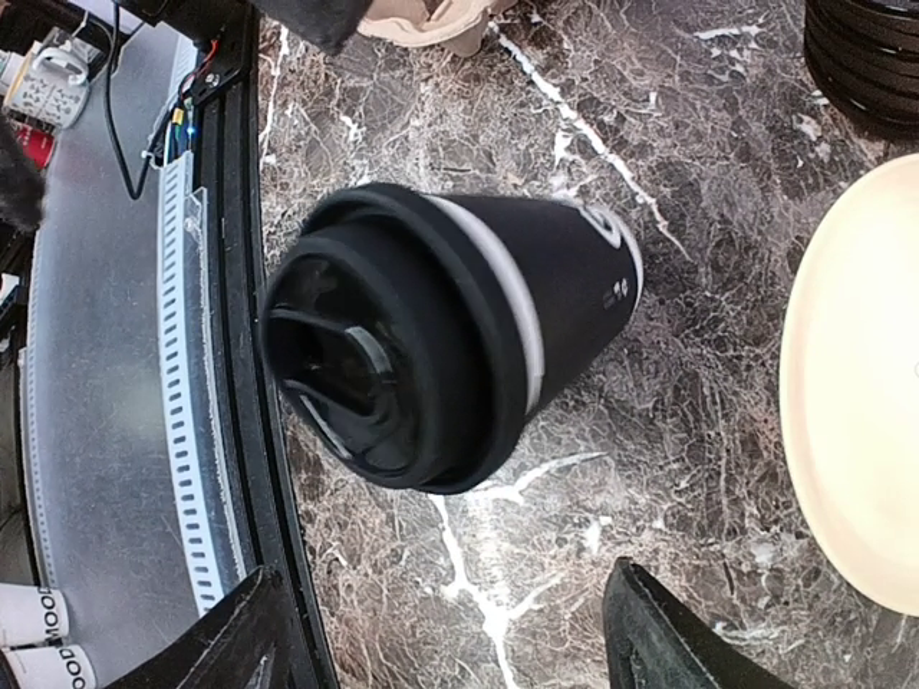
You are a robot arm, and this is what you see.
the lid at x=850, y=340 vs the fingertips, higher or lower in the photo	higher
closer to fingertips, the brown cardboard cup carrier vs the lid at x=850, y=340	the lid
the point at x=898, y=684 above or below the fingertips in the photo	below
